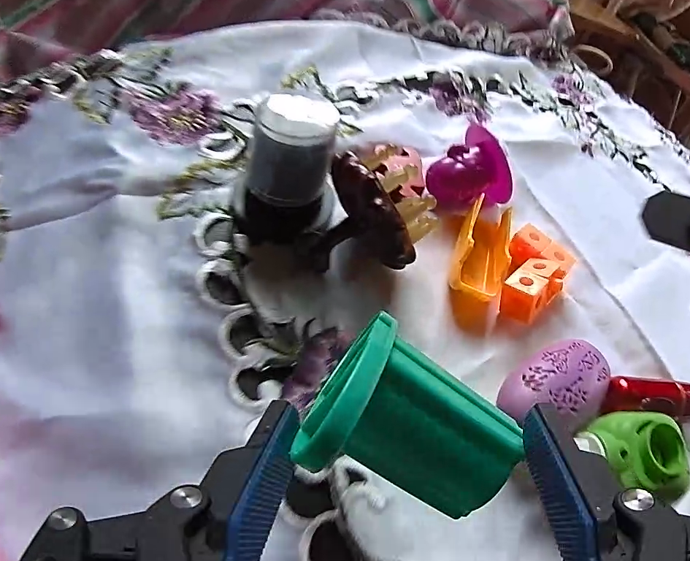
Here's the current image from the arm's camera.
in the picture how much farther away the point at [649, 42] is than the point at [371, 139]
(Unit: inches) Digits only.

32.9

Can you tell how far the point at [465, 538] is from the camera (inches)? Digits only.

6.3

Which of the two, the point at [436, 137] or the point at [128, 222], is further from the camera?

point at [436, 137]

In this picture, how far from the camera is the point at [425, 315] (inches)? Digits only.

9.0

How far is it from the point at [363, 120] over to the point at [436, 137] (inches)? Digits only.

2.3

Please tell me the depth of the point at [363, 120] as seen from the camera. (Unit: inches) Digits only.

12.4

